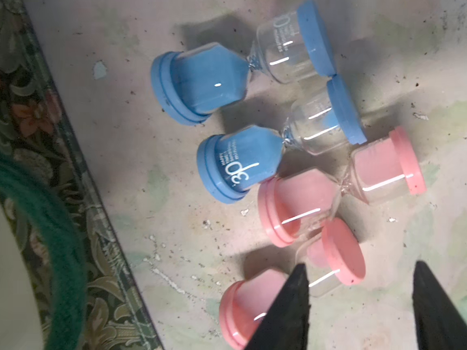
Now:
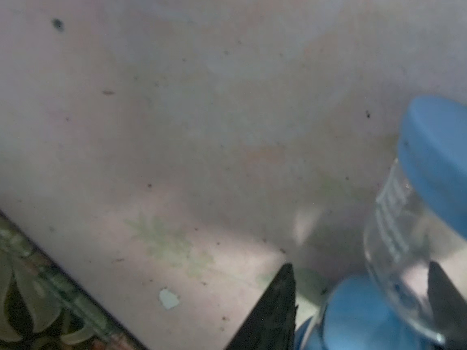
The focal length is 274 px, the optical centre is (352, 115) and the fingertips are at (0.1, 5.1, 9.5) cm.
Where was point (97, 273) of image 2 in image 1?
[58, 40]
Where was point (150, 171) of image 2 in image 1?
out of view
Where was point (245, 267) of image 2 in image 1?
[156, 51]
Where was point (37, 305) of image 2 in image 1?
[4, 56]
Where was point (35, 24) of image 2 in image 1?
out of view
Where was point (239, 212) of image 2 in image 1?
[163, 12]
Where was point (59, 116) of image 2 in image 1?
out of view
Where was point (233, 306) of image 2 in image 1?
[141, 83]
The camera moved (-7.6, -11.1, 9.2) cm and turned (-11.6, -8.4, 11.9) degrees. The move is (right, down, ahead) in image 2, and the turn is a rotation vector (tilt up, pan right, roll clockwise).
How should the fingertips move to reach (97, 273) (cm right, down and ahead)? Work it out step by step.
Match in image 1: (58, 40)
Lens distortion: small
Without the rotation = (58, 40) rotated by (11.6, 8.4, -11.9) degrees = (108, 47)
Parallax in y = 47 − 273 = -226 px
Pixels from centre = 47 − 115 = -68 px
Depth = (focal length × move down − pixels from centre × move ahead) / parallax = (274 × (-11.1) − (-68) × 9.2) / (-226) = (-3041.4 − (-625.6)) / (-226) = -2415.8 / (-226) = 10.7 cm
Right of the camera ≈ -10.0 cm
Down from the camera ≈ 5.8 cm
From the fingertips = (right, down, depth) − fingertips = (-10.0, 5.8, 10.7) − (0.1, 5.1, 9.5) = (-10.1, 0.7, 1.2) cm
Would the fingertips close on that exact spot? no
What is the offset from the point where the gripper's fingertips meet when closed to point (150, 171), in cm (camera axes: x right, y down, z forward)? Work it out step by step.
Match in image 1: out of view, so can't triangulate
Depth by eye ≈ 9.4 cm
Right of the camera = (x − centre x) × depth / focal length = (150 − 352) × 9.4 / 274 = -6.9 cm
Down from the camera = (y − centre y) × depth / focal length = (171 − 115) × 9.4 / 274 = 1.9 cm
From the fingertips = (right, down, depth) − fingertips = (-6.9, 1.9, 9.4) − (0.1, 5.1, 9.5) = (-7.0, -3.2, -0.1) cm
Would the fingertips close on that exact spot? no
